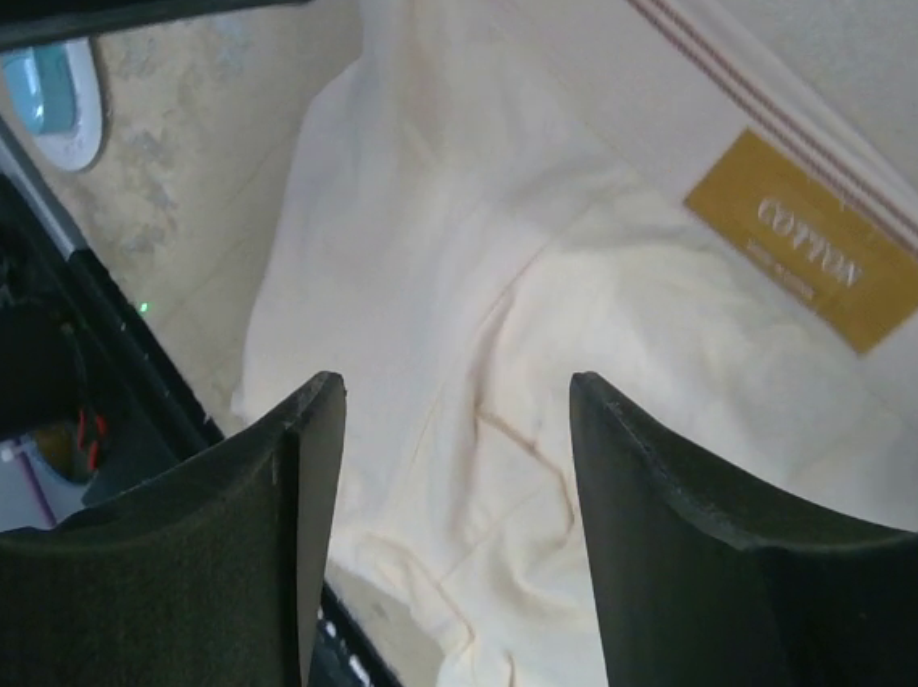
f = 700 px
1. Give the straight-line distance between the cloth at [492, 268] and the tool tip. In cm, please. A rough figure will do.
8cm
2. Given the gripper's current pointing direction, how far ahead of the fingertips is the gold COTTON label? In cm, please. A rough figure will do.
4cm
3. The gold COTTON label, left or right of the fingertips, and how much? In cm, please. A rough figure will do.
9cm right
